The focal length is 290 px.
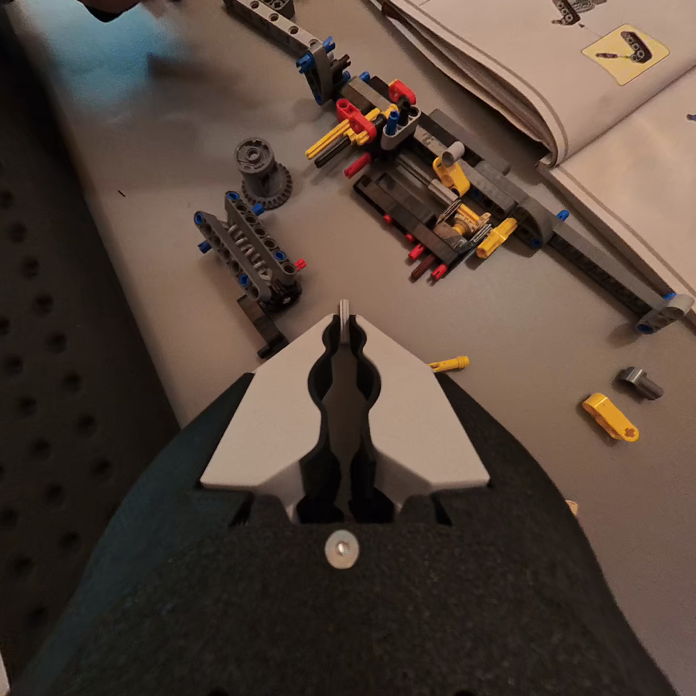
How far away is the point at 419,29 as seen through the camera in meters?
0.168

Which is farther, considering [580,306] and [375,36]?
[375,36]

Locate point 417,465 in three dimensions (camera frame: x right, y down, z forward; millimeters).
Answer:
(16, 27, 67)

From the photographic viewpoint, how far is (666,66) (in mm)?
148

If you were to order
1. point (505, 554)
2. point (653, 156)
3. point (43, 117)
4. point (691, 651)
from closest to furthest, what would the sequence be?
point (505, 554) < point (691, 651) < point (653, 156) < point (43, 117)

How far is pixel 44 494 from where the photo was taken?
12.9 centimetres

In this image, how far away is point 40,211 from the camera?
0.497 ft

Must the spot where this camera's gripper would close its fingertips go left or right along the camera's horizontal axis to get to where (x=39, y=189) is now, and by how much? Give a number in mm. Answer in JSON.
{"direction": "left", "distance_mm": 162}

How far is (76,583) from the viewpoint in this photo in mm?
123

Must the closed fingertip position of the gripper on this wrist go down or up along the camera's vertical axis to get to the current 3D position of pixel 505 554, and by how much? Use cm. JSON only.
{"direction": "down", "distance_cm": 5.0}

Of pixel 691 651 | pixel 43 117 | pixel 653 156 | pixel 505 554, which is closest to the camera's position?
pixel 505 554

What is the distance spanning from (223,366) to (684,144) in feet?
0.878

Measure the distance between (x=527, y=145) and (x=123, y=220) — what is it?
0.235m

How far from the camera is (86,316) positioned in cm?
14.3

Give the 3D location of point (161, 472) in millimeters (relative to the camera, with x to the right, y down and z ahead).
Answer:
(-42, 28, 66)

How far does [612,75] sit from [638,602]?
248 mm

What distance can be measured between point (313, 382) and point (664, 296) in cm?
18.1

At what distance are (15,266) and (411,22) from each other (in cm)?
25.3

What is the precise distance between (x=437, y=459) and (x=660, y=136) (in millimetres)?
216

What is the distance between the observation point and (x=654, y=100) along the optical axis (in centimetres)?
15.7

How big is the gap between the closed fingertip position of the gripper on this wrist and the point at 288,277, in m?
0.037

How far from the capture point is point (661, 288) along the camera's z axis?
14.6cm

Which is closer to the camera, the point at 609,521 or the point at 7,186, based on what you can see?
the point at 609,521

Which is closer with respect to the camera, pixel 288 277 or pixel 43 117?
pixel 288 277

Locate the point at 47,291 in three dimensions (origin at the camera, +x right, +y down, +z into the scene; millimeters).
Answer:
(-148, -28, 144)

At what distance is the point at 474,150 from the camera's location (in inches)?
6.15

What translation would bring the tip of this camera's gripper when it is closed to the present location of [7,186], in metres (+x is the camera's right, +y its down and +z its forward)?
(-0.178, -0.070, 0.001)
